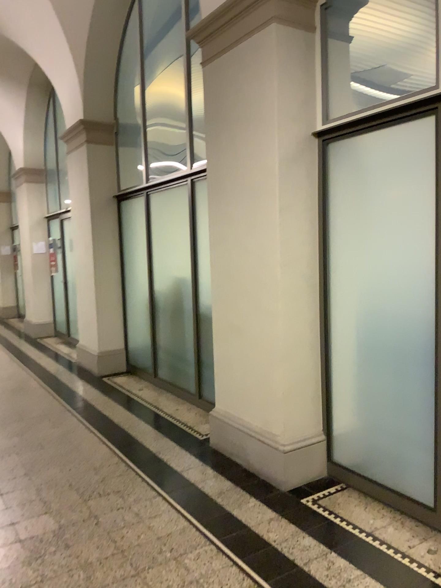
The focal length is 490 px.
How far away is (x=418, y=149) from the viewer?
8.18 feet

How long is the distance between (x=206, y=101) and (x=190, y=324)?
81.2 inches

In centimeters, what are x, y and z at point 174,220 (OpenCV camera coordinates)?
(-44, -66, 484)

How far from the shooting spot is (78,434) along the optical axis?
4020 mm

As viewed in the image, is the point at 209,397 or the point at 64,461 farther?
the point at 209,397

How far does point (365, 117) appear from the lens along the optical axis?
8.89ft

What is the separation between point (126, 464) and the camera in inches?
135

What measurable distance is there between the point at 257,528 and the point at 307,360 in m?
1.01

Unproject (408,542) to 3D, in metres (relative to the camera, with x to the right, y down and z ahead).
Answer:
(0.94, 1.26, 2.43)

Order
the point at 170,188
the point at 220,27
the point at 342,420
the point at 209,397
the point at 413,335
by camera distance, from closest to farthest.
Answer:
the point at 413,335
the point at 342,420
the point at 220,27
the point at 209,397
the point at 170,188

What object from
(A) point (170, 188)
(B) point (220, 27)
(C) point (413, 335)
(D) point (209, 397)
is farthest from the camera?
(A) point (170, 188)

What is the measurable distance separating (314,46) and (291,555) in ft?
9.27

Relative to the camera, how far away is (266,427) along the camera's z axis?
10.4 feet

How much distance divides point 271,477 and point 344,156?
203 centimetres

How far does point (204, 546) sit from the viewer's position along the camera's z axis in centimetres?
245

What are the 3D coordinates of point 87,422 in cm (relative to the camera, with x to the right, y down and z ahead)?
(-116, 118, 429)

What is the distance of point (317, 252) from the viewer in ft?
10.2

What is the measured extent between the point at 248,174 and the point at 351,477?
2.00 m

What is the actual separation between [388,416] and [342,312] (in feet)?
2.14

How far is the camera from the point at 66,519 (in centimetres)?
272

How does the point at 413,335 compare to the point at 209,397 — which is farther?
the point at 209,397

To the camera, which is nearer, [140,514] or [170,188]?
[140,514]

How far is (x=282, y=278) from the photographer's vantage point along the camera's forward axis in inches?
118
